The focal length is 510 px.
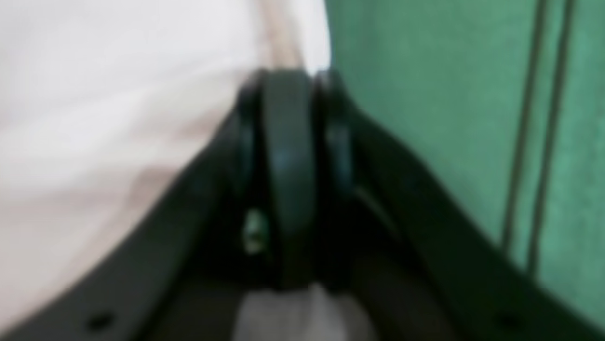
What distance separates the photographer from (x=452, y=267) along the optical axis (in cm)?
6.7

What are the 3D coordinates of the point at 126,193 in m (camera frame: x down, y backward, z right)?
(0.005, -0.121, -0.041)

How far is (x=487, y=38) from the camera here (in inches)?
4.29

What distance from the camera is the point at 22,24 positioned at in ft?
0.420

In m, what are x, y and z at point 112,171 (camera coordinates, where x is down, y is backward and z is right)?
(0.000, -0.121, -0.045)

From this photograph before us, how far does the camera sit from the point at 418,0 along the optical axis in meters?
0.110

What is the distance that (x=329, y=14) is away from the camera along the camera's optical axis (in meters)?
0.113

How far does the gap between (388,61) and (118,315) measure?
7.7 centimetres

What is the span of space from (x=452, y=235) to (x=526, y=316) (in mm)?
16

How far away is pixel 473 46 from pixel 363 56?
0.024 metres

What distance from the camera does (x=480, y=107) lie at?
10.9 cm

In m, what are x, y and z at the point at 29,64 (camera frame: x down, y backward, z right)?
(-0.027, -0.127, -0.068)

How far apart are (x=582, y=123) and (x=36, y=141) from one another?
0.123m

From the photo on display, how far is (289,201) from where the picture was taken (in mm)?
96

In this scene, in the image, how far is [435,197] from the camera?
8.0cm

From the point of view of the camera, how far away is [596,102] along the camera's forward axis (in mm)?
107
